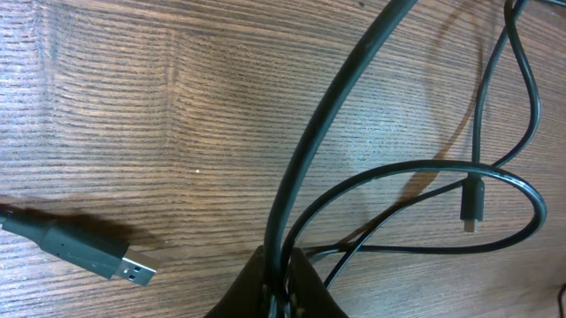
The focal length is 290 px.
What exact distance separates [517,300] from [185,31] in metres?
0.371

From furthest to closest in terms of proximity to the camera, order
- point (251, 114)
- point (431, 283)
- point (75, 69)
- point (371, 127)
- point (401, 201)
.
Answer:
point (431, 283) → point (401, 201) → point (371, 127) → point (251, 114) → point (75, 69)

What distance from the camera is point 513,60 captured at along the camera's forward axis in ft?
0.594

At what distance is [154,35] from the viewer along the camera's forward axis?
0.099m

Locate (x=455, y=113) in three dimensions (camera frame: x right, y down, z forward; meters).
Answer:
(0.103, -0.028, 0.172)

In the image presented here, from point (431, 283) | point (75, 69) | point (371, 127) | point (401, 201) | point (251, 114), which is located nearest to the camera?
point (75, 69)

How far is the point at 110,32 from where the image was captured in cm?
9.4

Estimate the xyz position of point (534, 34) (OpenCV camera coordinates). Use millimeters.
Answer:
(161, -81, 182)

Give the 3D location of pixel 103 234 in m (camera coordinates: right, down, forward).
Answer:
(-0.065, 0.027, 0.103)

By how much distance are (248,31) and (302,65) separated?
2.7 centimetres

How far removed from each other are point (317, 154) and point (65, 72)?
0.336 ft

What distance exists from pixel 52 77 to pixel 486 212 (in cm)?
26.8

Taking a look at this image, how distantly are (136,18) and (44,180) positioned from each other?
6.4 centimetres

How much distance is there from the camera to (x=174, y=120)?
10.9 cm

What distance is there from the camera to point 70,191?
10.1cm

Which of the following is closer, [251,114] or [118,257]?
[118,257]

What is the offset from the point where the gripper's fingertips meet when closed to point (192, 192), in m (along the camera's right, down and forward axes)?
(-0.037, -0.020, 0.024)

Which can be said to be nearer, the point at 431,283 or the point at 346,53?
the point at 346,53

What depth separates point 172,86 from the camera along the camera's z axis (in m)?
0.106

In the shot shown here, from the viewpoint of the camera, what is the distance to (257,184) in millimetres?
131

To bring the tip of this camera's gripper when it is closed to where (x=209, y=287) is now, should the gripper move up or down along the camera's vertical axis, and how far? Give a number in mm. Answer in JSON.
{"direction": "down", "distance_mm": 26}

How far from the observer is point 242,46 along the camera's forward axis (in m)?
0.112

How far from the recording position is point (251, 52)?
0.374 feet

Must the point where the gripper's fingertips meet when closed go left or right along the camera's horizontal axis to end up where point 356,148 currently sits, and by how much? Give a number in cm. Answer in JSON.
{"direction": "right", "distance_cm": 3.9}

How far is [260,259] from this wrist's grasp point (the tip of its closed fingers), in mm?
16

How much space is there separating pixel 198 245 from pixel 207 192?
2.5 cm

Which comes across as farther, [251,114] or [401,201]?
[401,201]
